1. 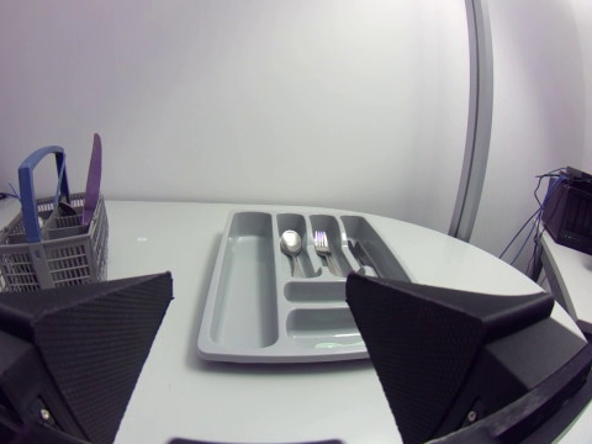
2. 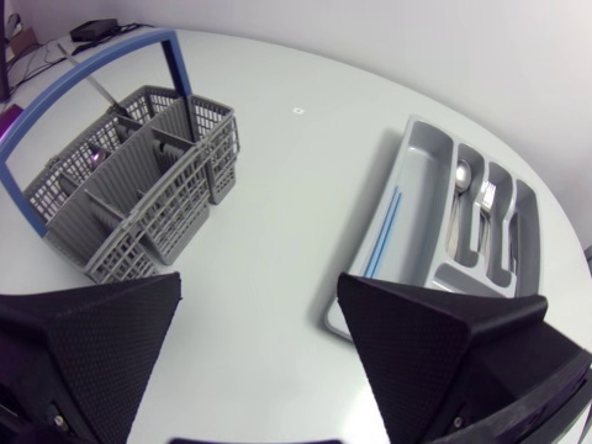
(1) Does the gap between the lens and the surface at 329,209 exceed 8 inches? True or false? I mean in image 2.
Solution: true
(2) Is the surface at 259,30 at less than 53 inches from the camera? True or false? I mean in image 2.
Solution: true
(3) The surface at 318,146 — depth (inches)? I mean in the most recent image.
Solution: 16.9 inches
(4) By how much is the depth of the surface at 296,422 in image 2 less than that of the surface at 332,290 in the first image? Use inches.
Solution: 5.7 inches
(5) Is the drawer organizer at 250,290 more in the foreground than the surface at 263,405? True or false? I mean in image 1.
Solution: false
